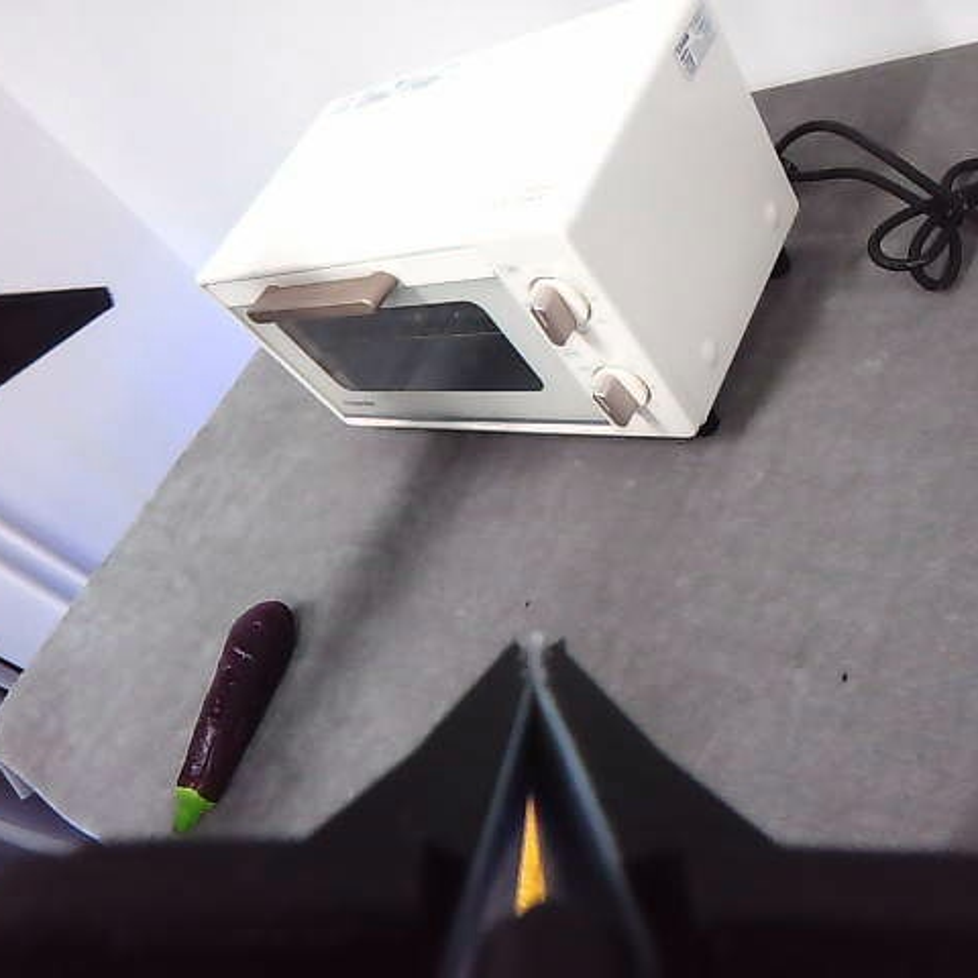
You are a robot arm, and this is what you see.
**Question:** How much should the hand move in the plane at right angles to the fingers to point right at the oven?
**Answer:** Getting the TCP in line with the oven takes 7 mm to the left and 18 mm up.

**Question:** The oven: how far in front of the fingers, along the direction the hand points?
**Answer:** Along the gripper's pointing direction, the oven lies ahead of the fingertips by 359 mm.

